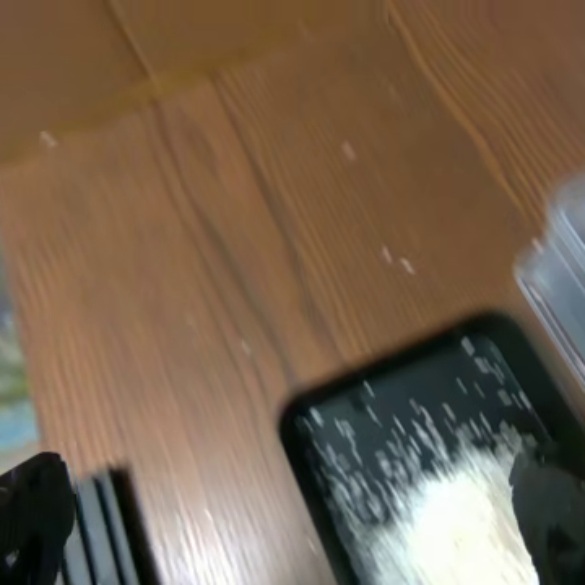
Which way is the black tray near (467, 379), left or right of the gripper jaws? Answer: right
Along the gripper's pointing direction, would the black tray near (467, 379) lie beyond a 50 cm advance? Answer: No
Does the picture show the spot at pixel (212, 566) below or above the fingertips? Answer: Below
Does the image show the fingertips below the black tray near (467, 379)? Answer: Yes
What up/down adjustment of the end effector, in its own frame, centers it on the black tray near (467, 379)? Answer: 16.2 cm down
